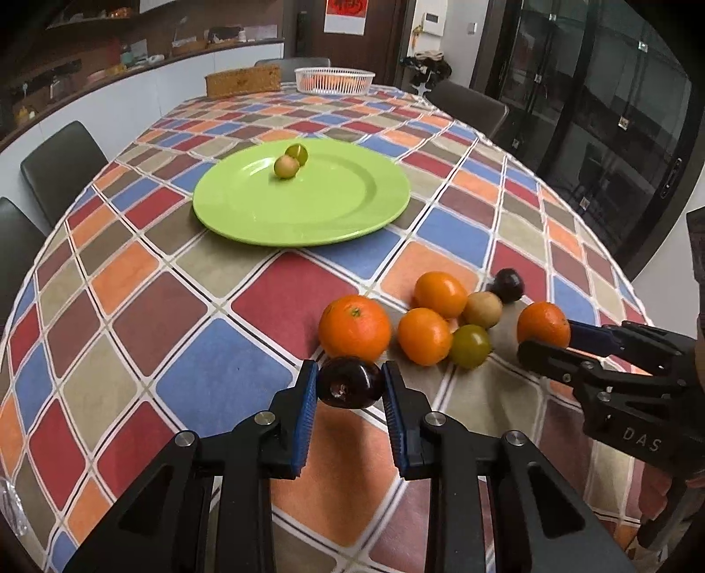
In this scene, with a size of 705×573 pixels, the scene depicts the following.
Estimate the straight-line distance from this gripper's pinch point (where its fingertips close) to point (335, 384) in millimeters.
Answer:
26

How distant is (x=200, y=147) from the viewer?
0.348 meters

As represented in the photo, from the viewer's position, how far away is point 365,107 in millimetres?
549

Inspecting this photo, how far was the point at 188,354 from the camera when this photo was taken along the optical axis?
0.149m

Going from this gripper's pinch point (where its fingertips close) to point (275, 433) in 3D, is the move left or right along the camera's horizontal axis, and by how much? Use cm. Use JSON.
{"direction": "left", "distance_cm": 2.2}

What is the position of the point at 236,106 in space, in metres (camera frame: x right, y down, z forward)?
(-0.300, -0.513, 0.539)

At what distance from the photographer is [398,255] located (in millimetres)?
219

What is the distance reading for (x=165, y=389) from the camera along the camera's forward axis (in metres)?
0.132

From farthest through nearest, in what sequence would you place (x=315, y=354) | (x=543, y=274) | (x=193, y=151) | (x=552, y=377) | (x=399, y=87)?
(x=399, y=87) > (x=193, y=151) > (x=543, y=274) > (x=315, y=354) > (x=552, y=377)

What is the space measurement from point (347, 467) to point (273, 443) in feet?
0.236

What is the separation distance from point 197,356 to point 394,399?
125mm

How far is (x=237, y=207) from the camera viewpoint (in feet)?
0.756

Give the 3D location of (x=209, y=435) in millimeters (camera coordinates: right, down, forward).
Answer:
(-77, 75, 122)

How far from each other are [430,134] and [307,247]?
433mm

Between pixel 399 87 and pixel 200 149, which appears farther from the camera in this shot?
pixel 399 87

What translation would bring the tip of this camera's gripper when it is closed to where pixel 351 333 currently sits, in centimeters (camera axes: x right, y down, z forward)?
(0.1, -1.8, 0.9)

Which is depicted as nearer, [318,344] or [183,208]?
[318,344]

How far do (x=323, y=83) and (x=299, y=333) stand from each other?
0.803 metres

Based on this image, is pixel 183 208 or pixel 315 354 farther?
pixel 183 208

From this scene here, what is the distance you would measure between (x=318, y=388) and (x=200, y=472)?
0.060m

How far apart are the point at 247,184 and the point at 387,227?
0.158 metres

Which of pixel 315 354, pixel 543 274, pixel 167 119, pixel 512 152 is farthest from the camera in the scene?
pixel 512 152

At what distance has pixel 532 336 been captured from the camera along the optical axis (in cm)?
13.8

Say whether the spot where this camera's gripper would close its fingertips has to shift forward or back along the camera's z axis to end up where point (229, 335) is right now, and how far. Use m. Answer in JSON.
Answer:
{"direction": "forward", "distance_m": 0.031}

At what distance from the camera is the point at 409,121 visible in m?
0.503

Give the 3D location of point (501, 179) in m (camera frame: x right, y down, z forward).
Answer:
(0.254, -0.202, 0.371)

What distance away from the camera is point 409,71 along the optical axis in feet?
5.223
